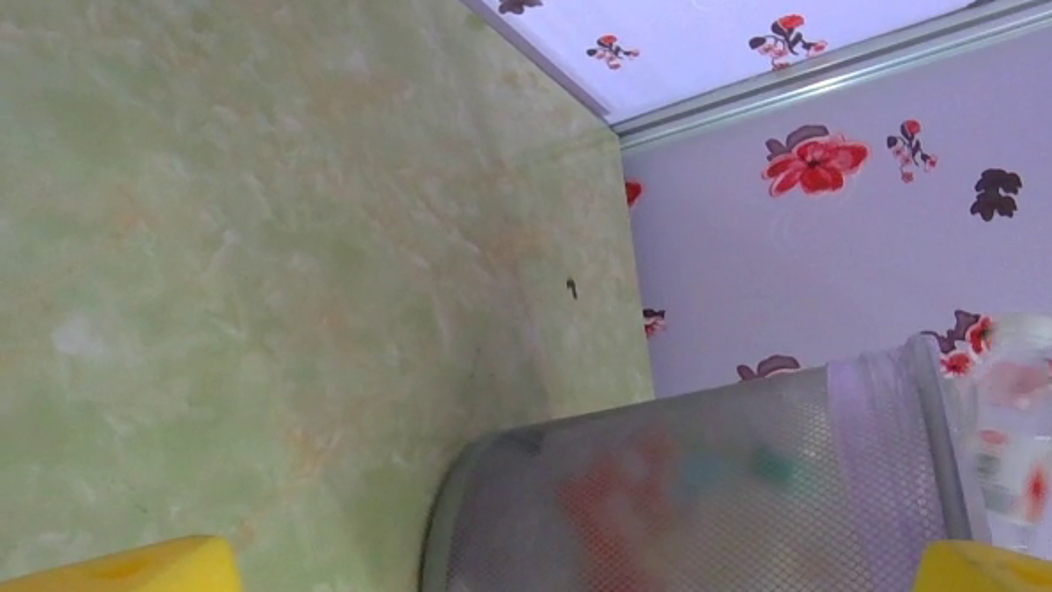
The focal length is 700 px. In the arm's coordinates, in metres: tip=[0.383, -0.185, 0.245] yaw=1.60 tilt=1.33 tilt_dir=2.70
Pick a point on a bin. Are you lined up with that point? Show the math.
Bin: pixel (691, 564)
Spot straight below the gripper: left of the image
Offset right in the image ≈ 0.225 m
Offset up in the image ≈ 0.039 m
Image right, in the arm's axes = (cos(yaw), sin(yaw)) = (cos(1.60), sin(1.60)) = (-0.029, 1.000)
Image up, in the arm's axes = (-sin(yaw), cos(yaw)) = (-1.000, -0.029)
Move = offset right × image right + offset up × image up = 0.225 × (-0.029, 1.000) + 0.039 × (-1.000, -0.029) = (-0.046, 0.224) m
New position = tip + move = (0.383, -0.185) + (-0.046, 0.224) = (0.337, 0.039) m
Distance to move = √((-0.046)² + 0.224²) = 0.229 m
Lined up (within 0.02 m)? 0.229 ≥ 0.02, so no
